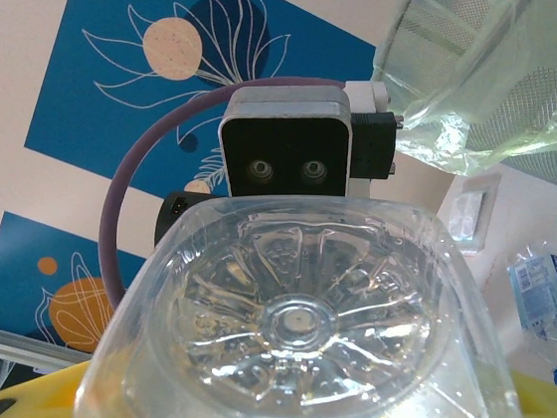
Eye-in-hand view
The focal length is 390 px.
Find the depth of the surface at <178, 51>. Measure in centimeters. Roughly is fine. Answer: About 69 cm from the camera.
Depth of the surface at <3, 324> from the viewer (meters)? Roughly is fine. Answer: The surface at <3, 324> sits about 0.79 m away.
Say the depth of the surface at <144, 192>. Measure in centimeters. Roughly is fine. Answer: About 73 cm.
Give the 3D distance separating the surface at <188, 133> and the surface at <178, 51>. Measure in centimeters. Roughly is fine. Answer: 14 cm or so.
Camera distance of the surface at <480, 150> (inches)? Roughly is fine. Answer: It's roughly 13 in from the lens.
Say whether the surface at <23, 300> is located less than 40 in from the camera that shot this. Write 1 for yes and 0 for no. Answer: 1
